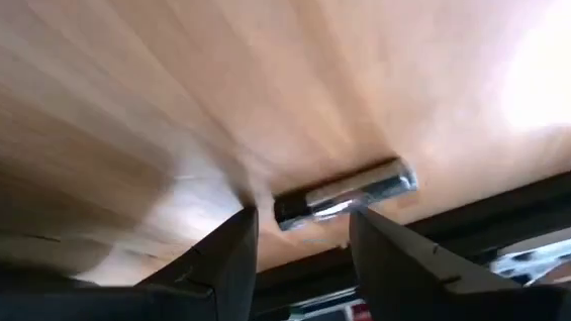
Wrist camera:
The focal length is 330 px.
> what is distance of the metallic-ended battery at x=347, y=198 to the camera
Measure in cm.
around 10 cm
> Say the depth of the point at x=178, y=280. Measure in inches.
around 2 in
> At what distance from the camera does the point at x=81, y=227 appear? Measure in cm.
around 10 cm
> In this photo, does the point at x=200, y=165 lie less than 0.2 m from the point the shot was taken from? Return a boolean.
true
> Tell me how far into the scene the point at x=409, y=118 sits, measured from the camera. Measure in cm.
around 9 cm
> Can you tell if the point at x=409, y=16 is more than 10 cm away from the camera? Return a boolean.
false
